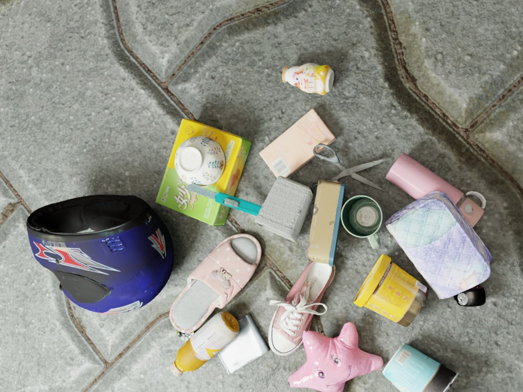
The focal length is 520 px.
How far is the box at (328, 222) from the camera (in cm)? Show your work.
Edges: (331, 181), (319, 262)
True span parallel to the image plane ≈ 17.0 cm
Span in pixels = √((331 − 319)² + (262 − 181)²) = 82 px
Distance from the camera = focal length × true span / span in pixels = 520 × 17.0 / 82 = 107.8 cm
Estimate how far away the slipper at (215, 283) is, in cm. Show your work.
Edges: (256, 238), (173, 326)
True span parallel to the image plane ≈ 27.4 cm
Span in pixels = √((256 − 173)² + (326 − 238)²) = 121 px
Distance from the camera = focal length × true span / span in pixels = 520 × 27.4 / 121 = 117.8 cm
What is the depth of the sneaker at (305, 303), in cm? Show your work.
Edges: (333, 266), (271, 350)
True span parallel to the image plane ≈ 22.4 cm
Span in pixels = √((333 − 271)² + (350 − 266)²) = 104 px
Distance from the camera = focal length × true span / span in pixels = 520 × 22.4 / 104 = 112.0 cm
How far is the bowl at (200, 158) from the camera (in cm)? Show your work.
Edges: (173, 161), (225, 161)
True span parallel to the image plane ≈ 11.2 cm
Span in pixels = 225 − 173 = 52 px
Distance from the camera = focal length × true span / span in pixels = 520 × 11.2 / 52 = 112.0 cm
